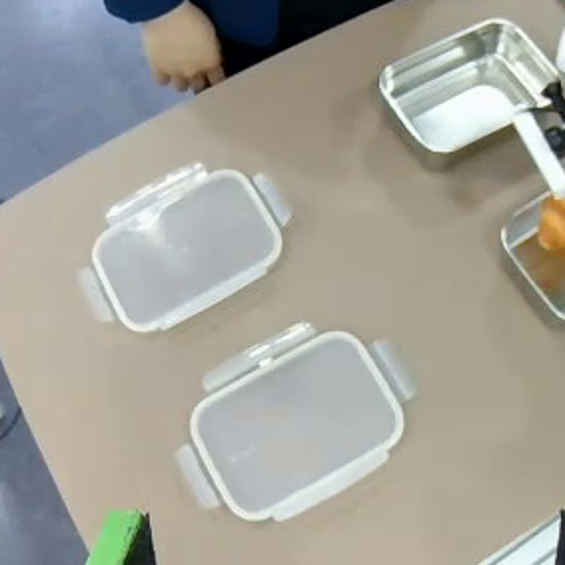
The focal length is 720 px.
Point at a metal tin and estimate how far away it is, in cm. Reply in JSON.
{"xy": [452, 92], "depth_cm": 80.7}
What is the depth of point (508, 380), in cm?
69.8
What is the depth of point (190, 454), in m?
0.677
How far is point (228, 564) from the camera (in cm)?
64.4
